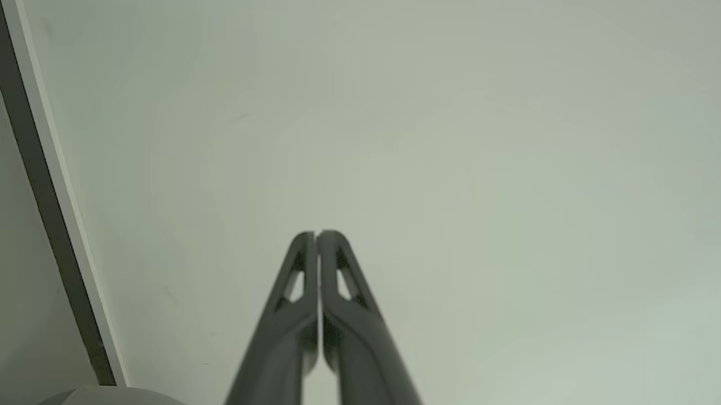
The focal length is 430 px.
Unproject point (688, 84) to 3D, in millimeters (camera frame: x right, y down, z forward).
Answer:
(436, -159, 609)

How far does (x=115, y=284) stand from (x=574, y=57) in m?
0.84

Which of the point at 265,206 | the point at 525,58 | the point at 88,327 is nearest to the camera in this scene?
the point at 525,58

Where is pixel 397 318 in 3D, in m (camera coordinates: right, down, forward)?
(0.065, 0.216, 0.833)

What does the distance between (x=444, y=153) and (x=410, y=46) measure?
6.69 inches

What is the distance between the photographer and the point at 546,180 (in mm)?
687

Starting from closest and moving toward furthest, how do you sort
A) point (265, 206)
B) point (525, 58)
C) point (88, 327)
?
1. point (525, 58)
2. point (265, 206)
3. point (88, 327)

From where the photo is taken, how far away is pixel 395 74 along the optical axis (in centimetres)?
58.9

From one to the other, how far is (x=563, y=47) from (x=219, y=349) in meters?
0.80

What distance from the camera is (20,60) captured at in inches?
20.63

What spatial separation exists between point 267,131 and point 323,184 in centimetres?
12.3

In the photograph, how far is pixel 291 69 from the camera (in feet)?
1.89

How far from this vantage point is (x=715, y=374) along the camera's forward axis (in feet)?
3.02

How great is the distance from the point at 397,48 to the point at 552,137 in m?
0.26

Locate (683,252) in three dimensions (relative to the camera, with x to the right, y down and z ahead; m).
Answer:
(0.518, 0.079, 0.753)

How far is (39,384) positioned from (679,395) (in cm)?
122.7

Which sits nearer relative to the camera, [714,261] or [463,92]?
[463,92]

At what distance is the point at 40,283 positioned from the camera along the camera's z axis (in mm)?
664

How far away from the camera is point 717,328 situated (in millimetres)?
848

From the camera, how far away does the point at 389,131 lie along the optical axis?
63.5 centimetres

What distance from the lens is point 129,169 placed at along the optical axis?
64.4 cm

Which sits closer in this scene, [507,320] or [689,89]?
[689,89]

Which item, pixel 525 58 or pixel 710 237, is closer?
pixel 525 58
